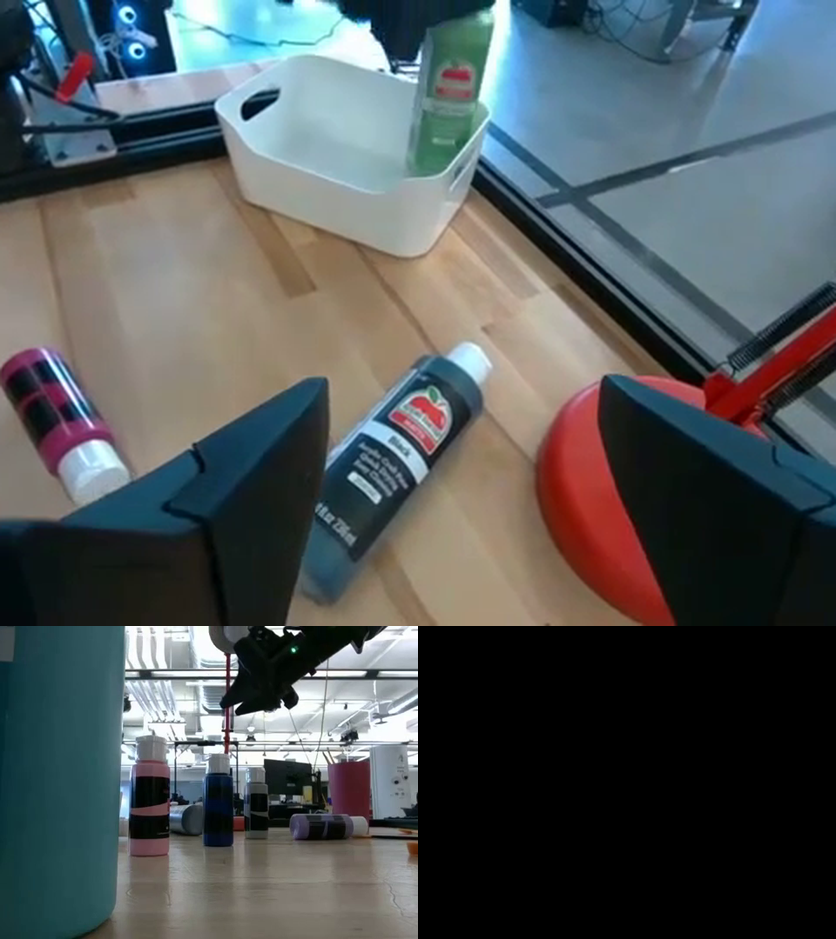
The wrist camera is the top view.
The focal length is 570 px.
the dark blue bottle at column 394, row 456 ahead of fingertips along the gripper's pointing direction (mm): 141
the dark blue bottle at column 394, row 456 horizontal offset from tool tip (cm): left by 2.5
